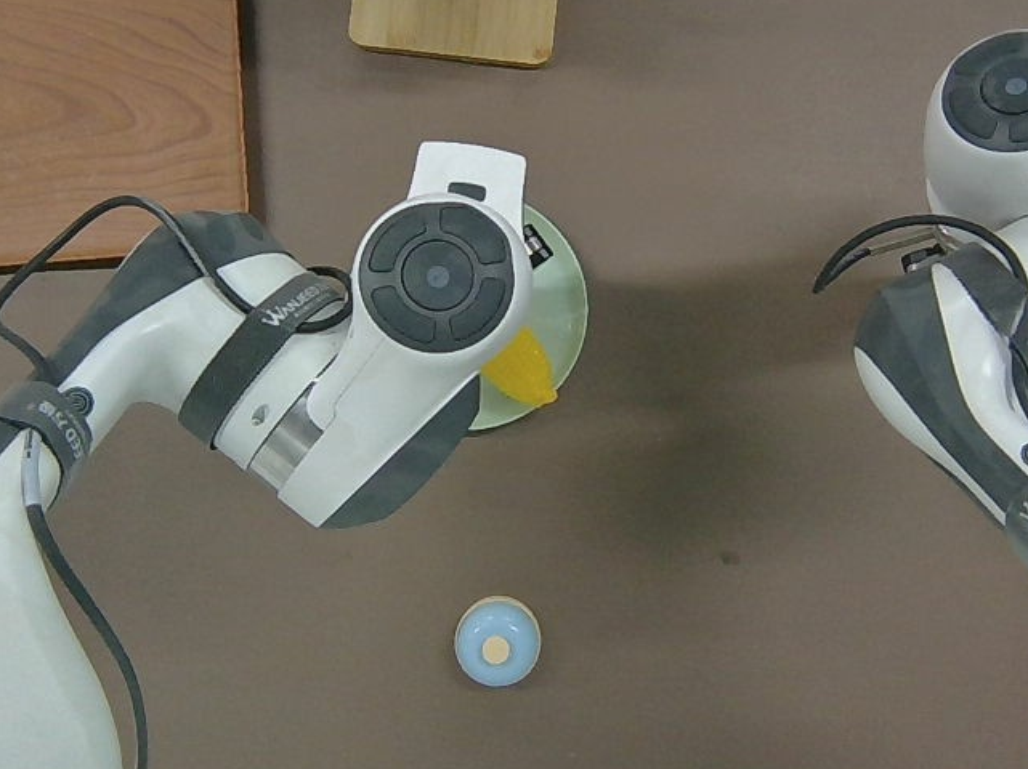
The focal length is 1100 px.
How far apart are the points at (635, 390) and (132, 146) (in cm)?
43.3
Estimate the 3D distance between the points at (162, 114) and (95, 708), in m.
0.556
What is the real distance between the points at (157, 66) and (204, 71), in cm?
3.7
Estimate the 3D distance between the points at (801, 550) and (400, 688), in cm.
32.1
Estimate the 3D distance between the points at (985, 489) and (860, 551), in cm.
35.6
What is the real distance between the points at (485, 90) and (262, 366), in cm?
42.5
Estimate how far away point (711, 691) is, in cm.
82.4
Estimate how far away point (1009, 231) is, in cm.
55.2
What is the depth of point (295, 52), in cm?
87.6
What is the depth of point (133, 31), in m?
0.863
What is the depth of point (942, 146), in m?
0.551
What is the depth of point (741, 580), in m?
0.838
